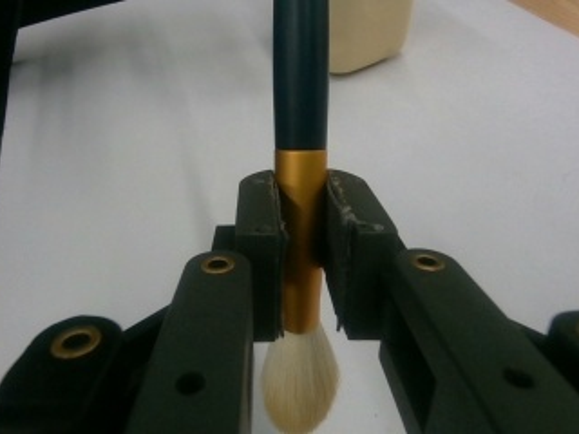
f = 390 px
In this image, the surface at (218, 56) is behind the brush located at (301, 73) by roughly 0.30 metres.
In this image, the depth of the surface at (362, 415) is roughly 0.18 metres.
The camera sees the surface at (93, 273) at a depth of 0.23 metres.
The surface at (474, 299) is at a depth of 0.06 metres.
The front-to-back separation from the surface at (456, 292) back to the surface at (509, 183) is 0.19 metres.
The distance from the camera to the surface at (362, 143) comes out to 0.29 metres.
